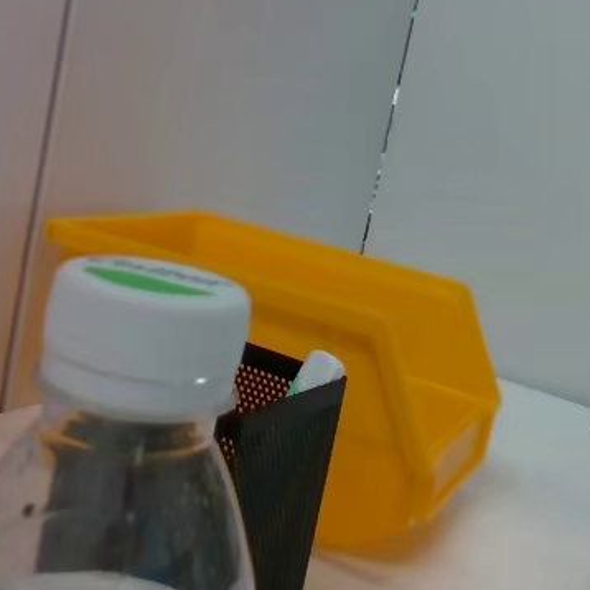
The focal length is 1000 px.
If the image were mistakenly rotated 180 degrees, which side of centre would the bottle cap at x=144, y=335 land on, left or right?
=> right
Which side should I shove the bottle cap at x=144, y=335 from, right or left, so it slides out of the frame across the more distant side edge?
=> left
